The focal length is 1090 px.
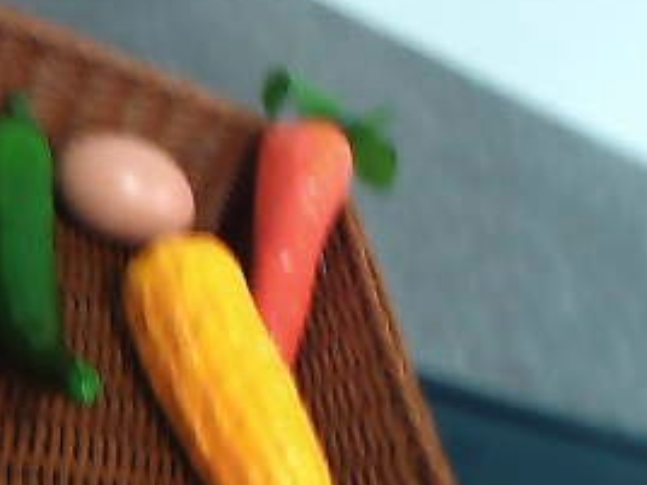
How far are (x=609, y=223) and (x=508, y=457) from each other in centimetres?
37.2

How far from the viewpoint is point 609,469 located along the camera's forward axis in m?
0.59

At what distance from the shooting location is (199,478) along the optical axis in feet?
1.29

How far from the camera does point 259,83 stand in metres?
0.68

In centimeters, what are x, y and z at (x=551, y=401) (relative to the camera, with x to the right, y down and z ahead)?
(12.9, 9.0, 61.2)

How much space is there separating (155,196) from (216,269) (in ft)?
0.19

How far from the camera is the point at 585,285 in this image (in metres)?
0.75

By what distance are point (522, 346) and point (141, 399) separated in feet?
0.97

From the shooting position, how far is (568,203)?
0.84 metres

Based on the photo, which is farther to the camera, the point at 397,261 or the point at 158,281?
the point at 397,261

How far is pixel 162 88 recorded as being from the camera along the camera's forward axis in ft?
1.56

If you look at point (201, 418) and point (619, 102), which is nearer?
point (201, 418)

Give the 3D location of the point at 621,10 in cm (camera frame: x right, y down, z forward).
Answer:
(24.7, -19.2, 92.1)

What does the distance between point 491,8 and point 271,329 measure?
1.735 feet

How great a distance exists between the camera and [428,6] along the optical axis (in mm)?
876

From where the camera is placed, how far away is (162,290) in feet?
1.31

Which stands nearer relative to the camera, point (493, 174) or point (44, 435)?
point (44, 435)

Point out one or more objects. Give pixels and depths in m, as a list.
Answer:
- green pepper (18, 244): 0.390 m
- corn (232, 392): 0.377 m
- pinkish egg (126, 182): 0.441 m
- carrot (298, 215): 0.460 m
